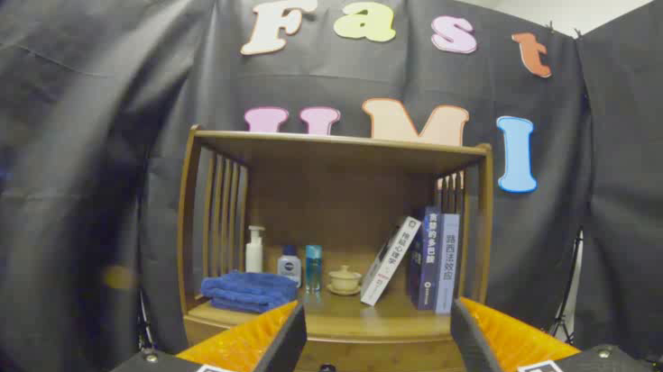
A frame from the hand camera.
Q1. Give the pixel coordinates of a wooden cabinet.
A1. (338, 361)

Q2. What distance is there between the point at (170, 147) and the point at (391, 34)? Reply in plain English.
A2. ~913mm

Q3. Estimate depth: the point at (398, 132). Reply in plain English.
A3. Estimated at 881mm.

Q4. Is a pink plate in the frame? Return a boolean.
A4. False

